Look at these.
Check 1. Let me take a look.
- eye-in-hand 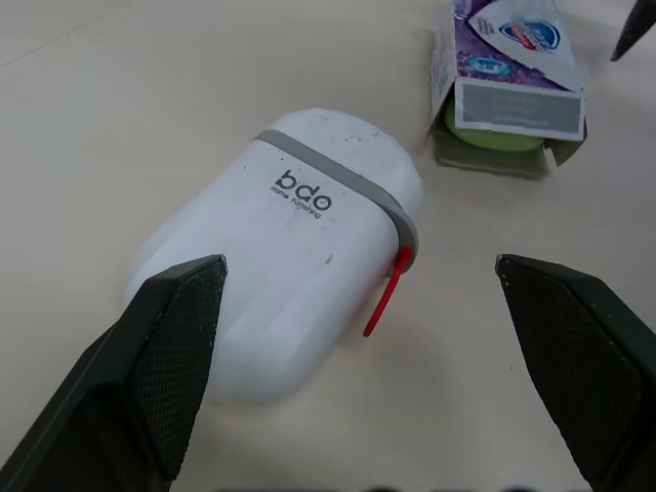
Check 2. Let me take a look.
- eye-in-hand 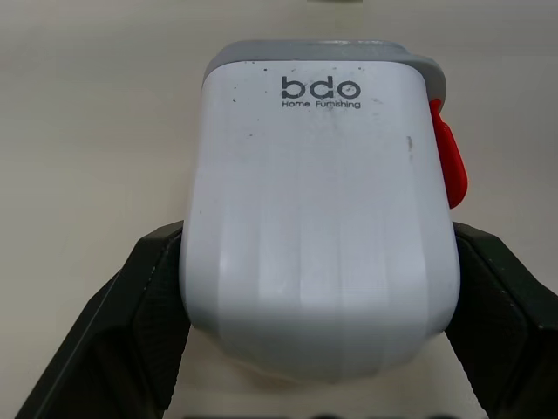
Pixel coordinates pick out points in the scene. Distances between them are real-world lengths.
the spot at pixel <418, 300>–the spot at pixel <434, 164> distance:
33 mm
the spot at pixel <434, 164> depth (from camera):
79 mm
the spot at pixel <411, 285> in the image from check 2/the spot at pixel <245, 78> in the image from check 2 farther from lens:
the spot at pixel <245, 78> in the image from check 2
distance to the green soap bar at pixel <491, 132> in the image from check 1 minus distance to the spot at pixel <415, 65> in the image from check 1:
-53 mm
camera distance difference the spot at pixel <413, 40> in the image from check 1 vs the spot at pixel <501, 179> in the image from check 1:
60 mm
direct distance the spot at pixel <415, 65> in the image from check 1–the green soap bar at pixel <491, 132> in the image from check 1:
82 mm
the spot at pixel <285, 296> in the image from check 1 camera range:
105 mm
